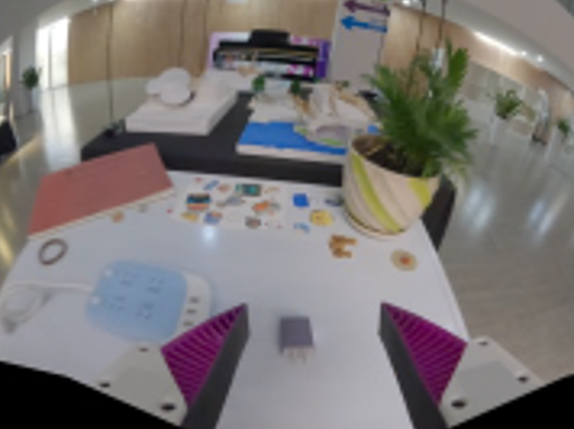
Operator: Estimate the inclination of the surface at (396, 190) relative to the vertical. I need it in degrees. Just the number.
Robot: 4
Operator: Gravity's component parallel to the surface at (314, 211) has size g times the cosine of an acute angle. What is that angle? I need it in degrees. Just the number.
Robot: 89
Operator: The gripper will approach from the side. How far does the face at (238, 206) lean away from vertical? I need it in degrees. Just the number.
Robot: 88
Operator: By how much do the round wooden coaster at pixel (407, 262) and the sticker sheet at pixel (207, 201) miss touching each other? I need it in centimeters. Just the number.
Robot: 20
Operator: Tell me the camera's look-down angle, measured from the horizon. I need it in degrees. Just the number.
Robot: 37
